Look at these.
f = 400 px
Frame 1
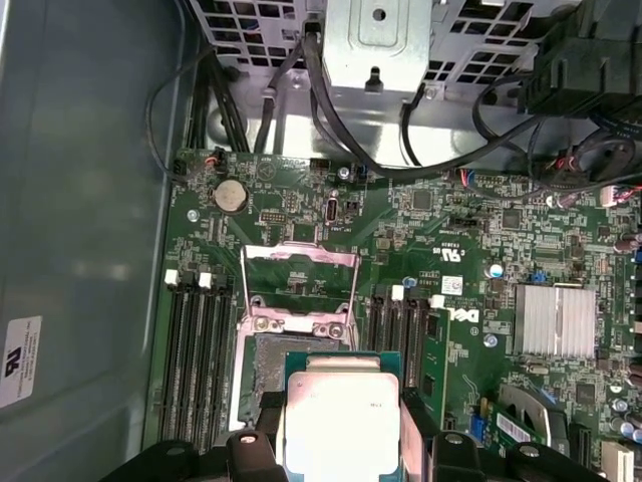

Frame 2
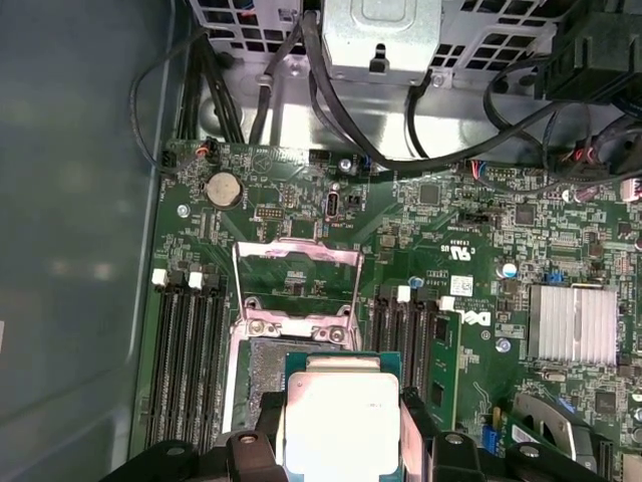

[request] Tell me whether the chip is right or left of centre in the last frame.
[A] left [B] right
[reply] B
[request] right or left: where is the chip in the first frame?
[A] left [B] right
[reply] B
